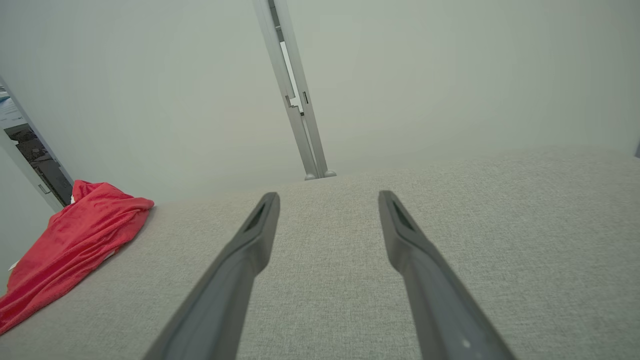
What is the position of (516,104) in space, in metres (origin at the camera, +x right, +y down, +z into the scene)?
(0.530, -0.200, 0.652)

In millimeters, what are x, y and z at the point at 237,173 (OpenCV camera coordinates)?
(-287, -18, 869)

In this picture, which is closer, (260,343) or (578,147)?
(260,343)

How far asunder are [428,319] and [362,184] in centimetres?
36.6

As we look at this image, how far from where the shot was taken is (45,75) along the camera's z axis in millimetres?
786

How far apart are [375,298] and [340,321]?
0.124 feet

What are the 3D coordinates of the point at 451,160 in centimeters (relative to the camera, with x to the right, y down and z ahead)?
(23.2, -3.2, 43.2)

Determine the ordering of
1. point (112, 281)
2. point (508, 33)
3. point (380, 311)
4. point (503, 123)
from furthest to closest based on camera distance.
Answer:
1. point (503, 123)
2. point (508, 33)
3. point (112, 281)
4. point (380, 311)

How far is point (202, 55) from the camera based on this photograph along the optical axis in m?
0.71

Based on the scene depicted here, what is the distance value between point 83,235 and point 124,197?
11.5 cm

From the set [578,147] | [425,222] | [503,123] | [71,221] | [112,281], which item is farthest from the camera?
[503,123]

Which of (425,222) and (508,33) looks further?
(508,33)

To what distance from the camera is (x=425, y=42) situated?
616 mm

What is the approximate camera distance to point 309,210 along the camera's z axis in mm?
381

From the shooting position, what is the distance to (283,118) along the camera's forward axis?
0.76 metres

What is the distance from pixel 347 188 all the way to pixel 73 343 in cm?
40.8

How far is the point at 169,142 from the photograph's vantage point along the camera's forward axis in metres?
0.85

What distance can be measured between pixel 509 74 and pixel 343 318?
73.3 cm

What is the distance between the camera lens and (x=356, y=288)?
241mm

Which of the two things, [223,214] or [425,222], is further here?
[223,214]

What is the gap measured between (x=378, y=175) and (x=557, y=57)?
0.59 metres

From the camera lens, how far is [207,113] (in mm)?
782

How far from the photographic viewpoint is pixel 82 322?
0.29m
